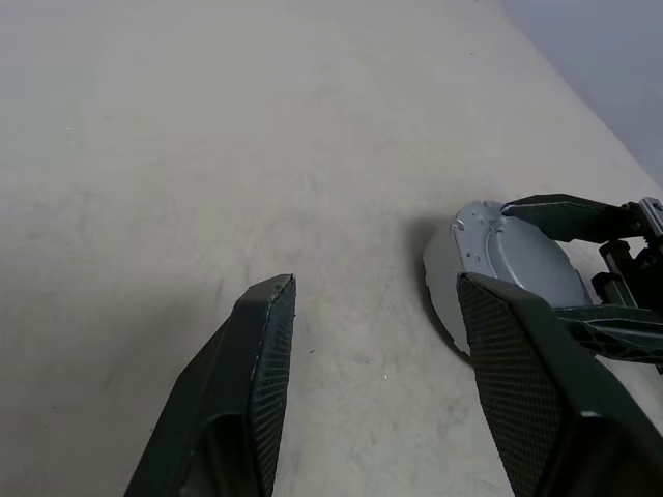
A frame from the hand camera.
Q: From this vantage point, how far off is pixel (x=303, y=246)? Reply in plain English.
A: Pixel (x=303, y=246) is at a depth of 17.4cm.
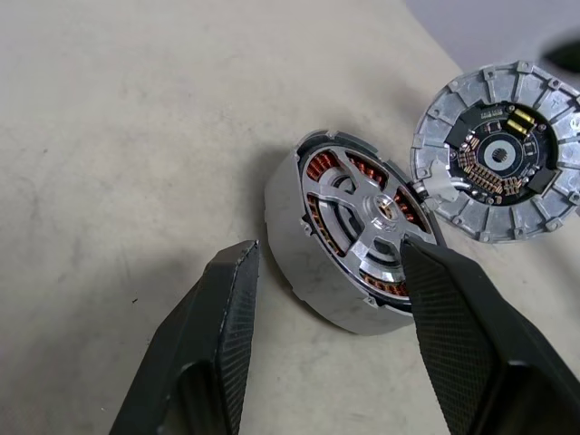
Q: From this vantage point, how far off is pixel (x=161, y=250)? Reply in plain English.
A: Pixel (x=161, y=250) is at a depth of 12.6cm.
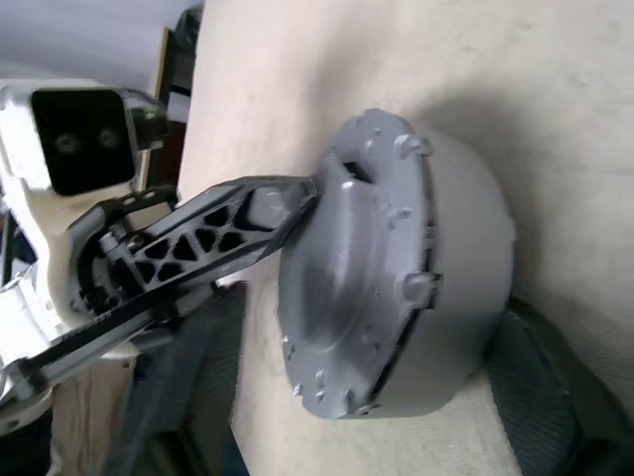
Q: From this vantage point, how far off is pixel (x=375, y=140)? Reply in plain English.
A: Pixel (x=375, y=140) is at a depth of 9.4cm.
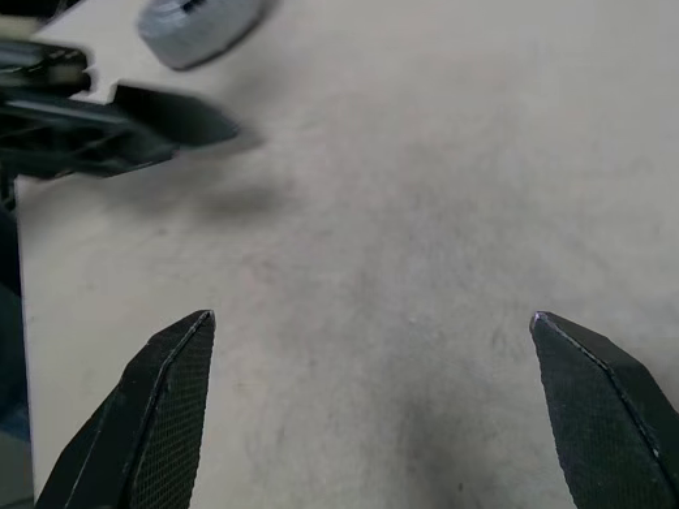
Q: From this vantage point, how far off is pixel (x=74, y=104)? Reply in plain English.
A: Pixel (x=74, y=104) is at a depth of 17.6cm.
